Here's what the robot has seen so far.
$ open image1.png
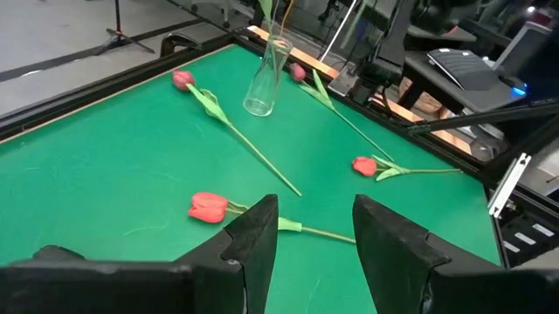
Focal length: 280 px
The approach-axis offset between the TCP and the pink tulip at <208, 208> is eight inches.
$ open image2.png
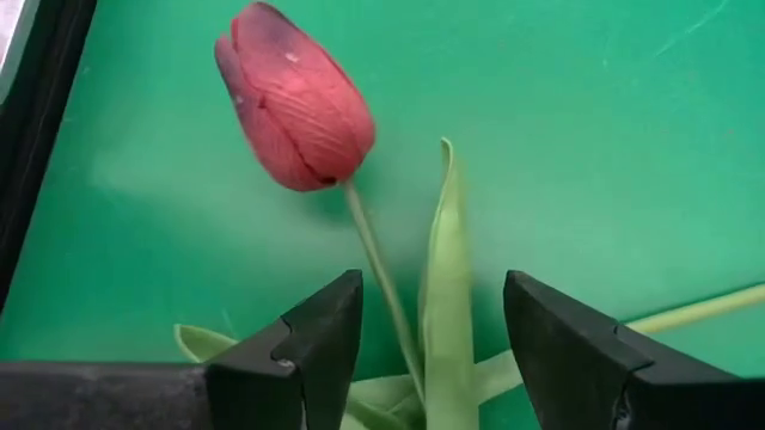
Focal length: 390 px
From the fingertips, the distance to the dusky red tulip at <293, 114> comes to two inches.
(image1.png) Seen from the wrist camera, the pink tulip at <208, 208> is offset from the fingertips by four inches left.
